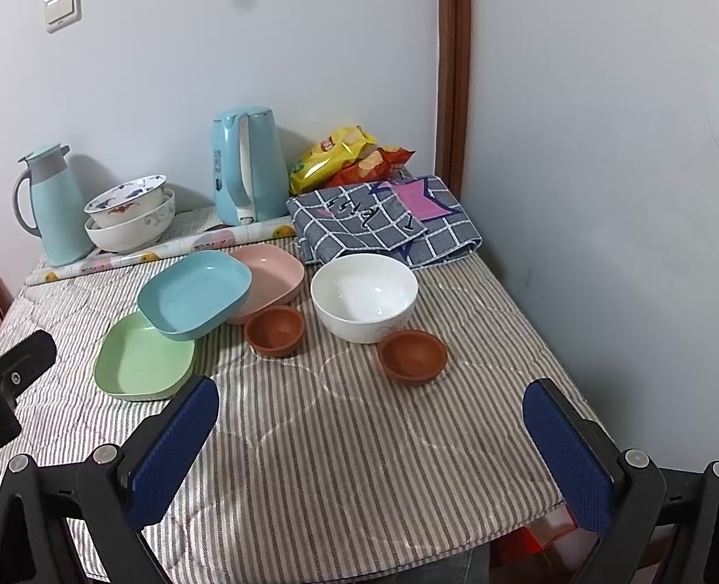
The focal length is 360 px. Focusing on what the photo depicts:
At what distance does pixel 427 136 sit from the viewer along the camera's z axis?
75.3 centimetres

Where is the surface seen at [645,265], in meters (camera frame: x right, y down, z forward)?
(0.347, -0.028, 0.335)

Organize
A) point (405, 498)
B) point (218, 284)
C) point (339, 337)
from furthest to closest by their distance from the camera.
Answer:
point (218, 284) → point (339, 337) → point (405, 498)

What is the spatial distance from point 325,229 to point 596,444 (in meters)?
0.458

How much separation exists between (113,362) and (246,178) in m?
0.352

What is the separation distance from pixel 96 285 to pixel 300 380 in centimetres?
43.3

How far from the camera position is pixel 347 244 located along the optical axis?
1.556 feet

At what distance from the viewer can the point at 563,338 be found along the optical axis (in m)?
0.525

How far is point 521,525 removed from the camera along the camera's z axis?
0.249m

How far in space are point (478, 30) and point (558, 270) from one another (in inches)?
19.10

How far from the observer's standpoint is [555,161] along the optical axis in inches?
18.23

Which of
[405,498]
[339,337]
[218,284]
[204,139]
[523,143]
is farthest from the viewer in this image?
[204,139]

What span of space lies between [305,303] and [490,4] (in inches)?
24.41

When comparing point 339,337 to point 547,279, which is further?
point 547,279

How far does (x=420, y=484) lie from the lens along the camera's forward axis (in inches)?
11.25

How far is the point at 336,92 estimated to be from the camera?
0.648m

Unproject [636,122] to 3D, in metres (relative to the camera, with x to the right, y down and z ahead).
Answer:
(0.322, -0.194, 0.291)

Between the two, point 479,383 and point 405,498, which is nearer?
point 405,498

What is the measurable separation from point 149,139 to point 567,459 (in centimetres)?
79.7

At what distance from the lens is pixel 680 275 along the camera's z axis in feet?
0.926

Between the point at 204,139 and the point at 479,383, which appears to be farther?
the point at 204,139

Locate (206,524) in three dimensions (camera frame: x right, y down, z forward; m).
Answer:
(-0.138, 0.208, 0.250)

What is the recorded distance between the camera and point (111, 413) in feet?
1.073
